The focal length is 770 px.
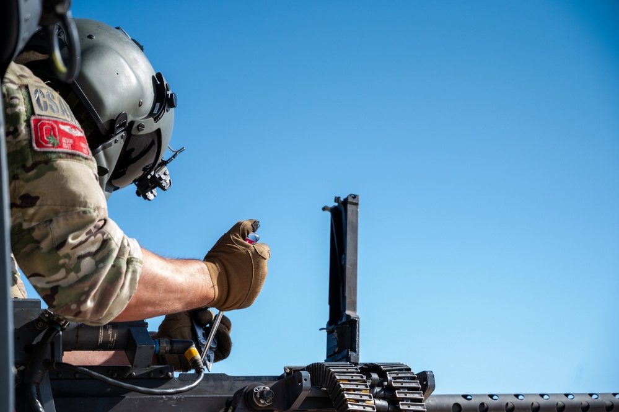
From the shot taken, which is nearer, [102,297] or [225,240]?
[102,297]

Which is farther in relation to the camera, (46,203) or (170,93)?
(170,93)

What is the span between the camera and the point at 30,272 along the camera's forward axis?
231cm

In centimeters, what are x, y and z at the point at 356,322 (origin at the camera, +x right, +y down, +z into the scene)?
(34, 83, 546)

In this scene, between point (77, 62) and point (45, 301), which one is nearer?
point (77, 62)

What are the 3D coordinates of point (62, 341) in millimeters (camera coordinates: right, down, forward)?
(-1099, 603, 3402)

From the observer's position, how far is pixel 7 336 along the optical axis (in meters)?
1.42

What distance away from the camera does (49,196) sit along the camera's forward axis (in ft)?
7.45

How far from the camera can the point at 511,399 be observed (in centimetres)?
450

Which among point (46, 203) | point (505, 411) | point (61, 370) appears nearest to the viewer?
point (46, 203)

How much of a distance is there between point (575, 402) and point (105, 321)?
3303 mm

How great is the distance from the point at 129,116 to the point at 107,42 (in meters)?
0.45

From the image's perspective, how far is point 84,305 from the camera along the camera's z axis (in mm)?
2363

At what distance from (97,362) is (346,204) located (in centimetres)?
223

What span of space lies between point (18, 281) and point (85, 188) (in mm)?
2587

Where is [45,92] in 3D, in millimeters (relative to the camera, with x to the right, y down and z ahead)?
(-841, -361, 2438)

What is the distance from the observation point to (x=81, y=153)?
7.84 ft

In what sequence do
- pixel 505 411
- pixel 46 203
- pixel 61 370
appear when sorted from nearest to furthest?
pixel 46 203, pixel 61 370, pixel 505 411

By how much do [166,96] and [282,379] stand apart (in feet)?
6.28

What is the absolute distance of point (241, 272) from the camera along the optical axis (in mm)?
3348

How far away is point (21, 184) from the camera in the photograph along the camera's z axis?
7.43ft

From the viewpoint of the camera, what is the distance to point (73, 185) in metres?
2.30

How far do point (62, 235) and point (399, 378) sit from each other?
2.14 metres
